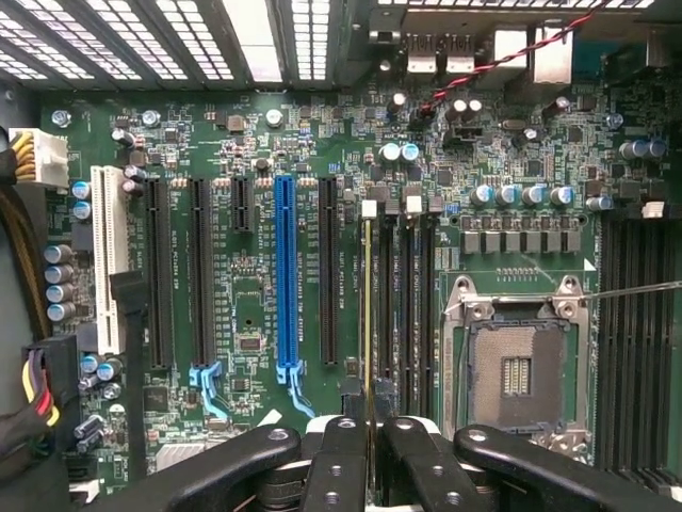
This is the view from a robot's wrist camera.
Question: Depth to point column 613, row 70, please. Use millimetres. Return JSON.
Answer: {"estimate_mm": 206}

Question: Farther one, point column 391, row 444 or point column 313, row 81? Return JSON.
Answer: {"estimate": "point column 313, row 81"}

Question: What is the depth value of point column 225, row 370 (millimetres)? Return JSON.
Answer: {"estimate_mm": 209}

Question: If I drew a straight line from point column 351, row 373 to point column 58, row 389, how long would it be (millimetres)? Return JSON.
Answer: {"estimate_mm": 135}

